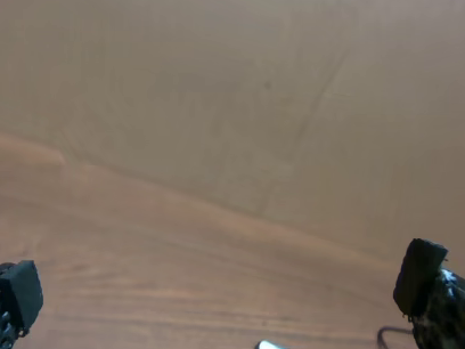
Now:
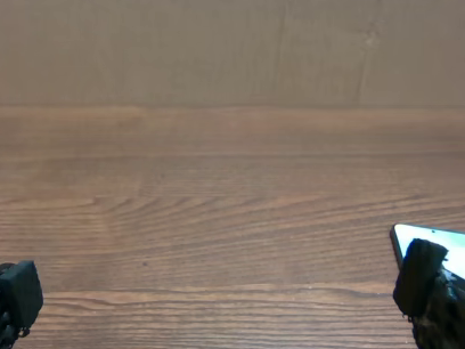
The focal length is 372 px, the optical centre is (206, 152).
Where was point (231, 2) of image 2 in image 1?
[182, 94]
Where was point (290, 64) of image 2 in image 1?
[214, 162]
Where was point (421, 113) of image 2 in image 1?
[308, 239]
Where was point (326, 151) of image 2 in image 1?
[222, 252]
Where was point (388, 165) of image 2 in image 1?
[269, 281]
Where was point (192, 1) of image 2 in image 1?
[148, 80]
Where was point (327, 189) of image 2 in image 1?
[213, 292]
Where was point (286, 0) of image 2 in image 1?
[228, 110]
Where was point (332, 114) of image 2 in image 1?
[236, 218]
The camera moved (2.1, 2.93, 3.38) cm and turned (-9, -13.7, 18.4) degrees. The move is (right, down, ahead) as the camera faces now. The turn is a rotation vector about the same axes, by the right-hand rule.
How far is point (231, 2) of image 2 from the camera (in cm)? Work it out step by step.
Same point in image 1: (182, 94)
Lens distortion: small
Corrected for the turn = (182, 94) rotated by (9, 13.7, -18.4) degrees = (243, 29)
Shift in y = 29 − 2 = 27 px
Pixels from centre = 29 − 152 = -123 px
Depth = (focal length × move down − pixels from centre × move ahead) / shift = (372 × 2.93 − (-123) × 3.38) / 27 = (1089.96 − (-415.74)) / 27 = 1505.7 / 27 = 55.8 cm
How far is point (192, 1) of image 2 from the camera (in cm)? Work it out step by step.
Same point in image 1: (148, 80)
Lens distortion: small
Corrected for the turn = (148, 80) rotated by (9, 13.7, -18.4) degrees = (206, 28)
Shift in y = 28 − 1 = 27 px
Pixels from centre = 28 − 152 = -124 px
Depth = (focal length × move down − pixels from centre × move ahead) / shift = (372 × 2.93 − (-124) × 3.38) / 27 = (1089.96 − (-419.12)) / 27 = 1509.08 / 27 = 55.9 cm
